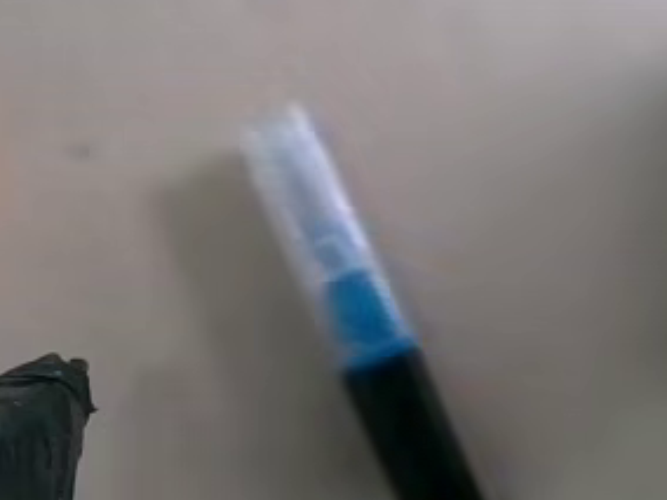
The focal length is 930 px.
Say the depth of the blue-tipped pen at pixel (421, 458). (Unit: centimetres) Around 11.2 centimetres.
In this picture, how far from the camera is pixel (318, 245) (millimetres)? Around 116 millimetres.
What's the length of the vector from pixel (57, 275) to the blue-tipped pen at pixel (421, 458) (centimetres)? Around 5.1 centimetres.
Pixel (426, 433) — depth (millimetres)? Around 112 millimetres.
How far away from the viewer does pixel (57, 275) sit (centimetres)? Around 11.5 centimetres.
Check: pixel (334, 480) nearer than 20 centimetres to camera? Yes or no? Yes.
